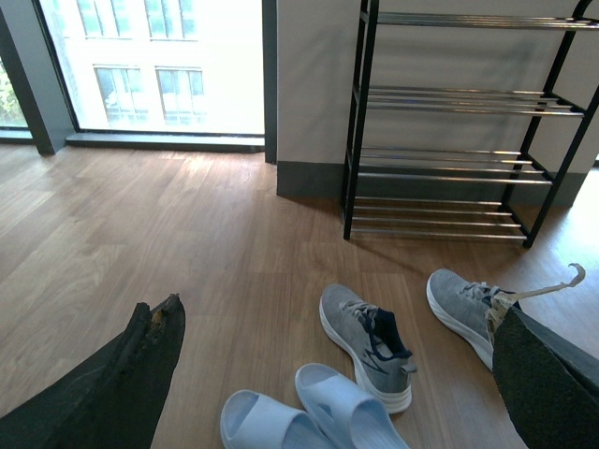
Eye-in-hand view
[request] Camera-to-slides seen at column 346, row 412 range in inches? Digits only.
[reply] 20
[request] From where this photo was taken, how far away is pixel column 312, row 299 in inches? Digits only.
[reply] 31
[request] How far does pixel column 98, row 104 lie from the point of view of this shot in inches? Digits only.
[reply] 66
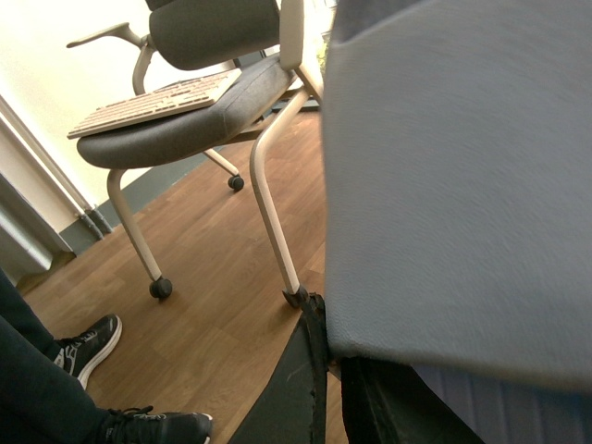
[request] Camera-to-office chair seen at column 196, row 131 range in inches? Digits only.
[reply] 25
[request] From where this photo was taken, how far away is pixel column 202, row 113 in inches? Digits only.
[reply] 25
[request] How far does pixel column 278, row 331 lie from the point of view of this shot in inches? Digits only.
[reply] 33
